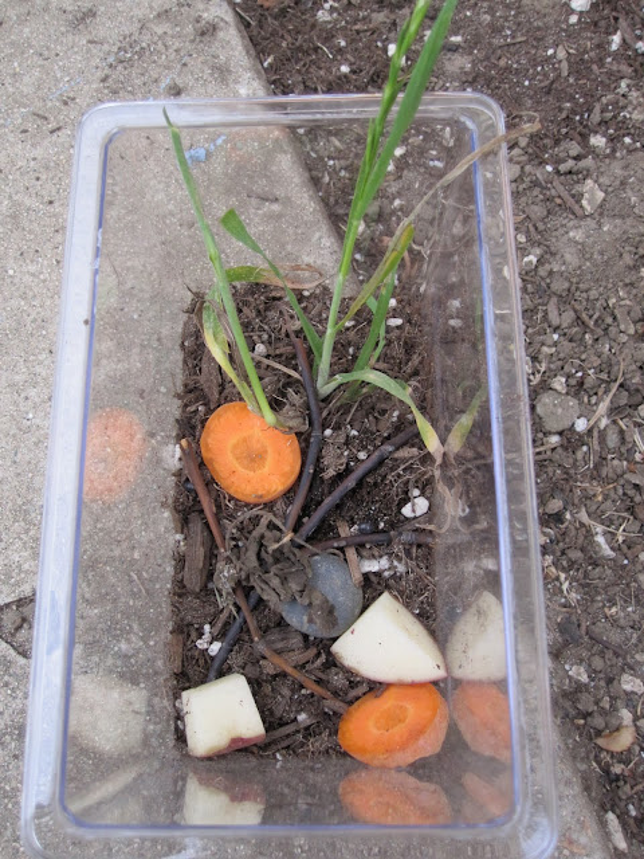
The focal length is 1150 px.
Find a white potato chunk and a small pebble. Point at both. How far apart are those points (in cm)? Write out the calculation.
White potato chunk: pixel (391, 646), depth ≈ 37.4 cm
Small pebble: pixel (336, 595), depth ≈ 37.8 cm
Offset in the image plane ≈ 2.4 cm
Depth offset = 37.8 - 37.4 = 0.4 cm
Distance = √(offset in the image plane² + depth offset²) = √(2.4² + 0.4²) = 2.4 cm
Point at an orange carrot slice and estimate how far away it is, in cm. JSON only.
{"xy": [395, 725], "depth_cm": 36.6}
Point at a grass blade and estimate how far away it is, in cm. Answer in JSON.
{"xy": [220, 279], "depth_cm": 32.6}
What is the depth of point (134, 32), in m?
0.48
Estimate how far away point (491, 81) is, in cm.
47.3
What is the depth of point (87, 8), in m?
0.49
